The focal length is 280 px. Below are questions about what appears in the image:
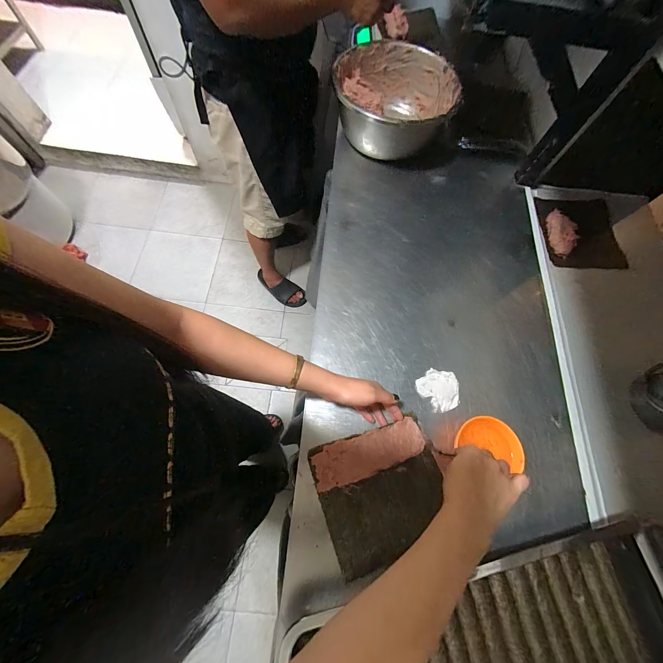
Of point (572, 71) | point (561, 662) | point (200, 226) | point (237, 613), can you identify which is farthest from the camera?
point (200, 226)

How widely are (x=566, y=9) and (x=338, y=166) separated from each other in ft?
1.59

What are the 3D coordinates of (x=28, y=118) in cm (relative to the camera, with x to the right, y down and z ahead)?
(-160.8, -113.2, 148.8)

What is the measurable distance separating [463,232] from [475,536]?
565mm

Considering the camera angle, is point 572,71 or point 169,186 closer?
point 572,71

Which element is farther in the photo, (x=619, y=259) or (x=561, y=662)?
(x=619, y=259)

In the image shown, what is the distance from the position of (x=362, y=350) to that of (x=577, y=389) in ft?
1.49

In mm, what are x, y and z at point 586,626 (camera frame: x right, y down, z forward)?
(353, 410, 389)

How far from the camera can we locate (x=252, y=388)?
4.197 feet

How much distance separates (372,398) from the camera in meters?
0.41

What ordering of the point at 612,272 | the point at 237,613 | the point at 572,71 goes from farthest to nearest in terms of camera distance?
the point at 237,613 → the point at 612,272 → the point at 572,71

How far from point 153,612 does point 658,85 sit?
1670 millimetres

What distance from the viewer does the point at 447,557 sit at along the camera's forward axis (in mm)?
257

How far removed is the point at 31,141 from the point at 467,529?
8.032ft

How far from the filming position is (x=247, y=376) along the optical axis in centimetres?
37.6

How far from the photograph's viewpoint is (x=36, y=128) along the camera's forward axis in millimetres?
1546

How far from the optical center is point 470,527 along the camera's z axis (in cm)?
27.9

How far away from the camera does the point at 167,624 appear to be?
0.77 m

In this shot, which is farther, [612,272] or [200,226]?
[200,226]

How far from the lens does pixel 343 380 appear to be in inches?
16.36

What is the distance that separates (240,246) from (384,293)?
116.9cm

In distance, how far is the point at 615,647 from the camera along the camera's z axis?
0.39 m

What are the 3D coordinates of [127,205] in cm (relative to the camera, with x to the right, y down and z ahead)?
(-117.2, -72.4, 160.9)
